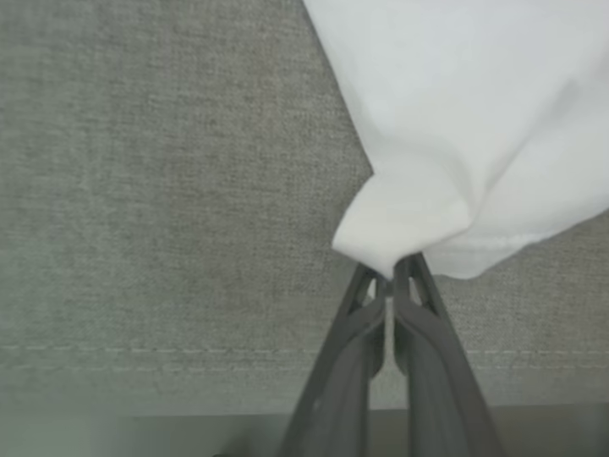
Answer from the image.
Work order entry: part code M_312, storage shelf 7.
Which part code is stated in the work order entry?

M_312

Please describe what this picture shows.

The picture shows a dark gripper at the bottom edge meeting a piece of white, cloth-like material that lies folded on a grey woven surface.

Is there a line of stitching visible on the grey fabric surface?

Yes, there is.

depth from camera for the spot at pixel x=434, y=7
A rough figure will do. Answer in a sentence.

The z-distance from the camera to the spot at pixel x=434, y=7 is 9 cm.

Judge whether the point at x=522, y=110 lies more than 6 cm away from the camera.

Yes.

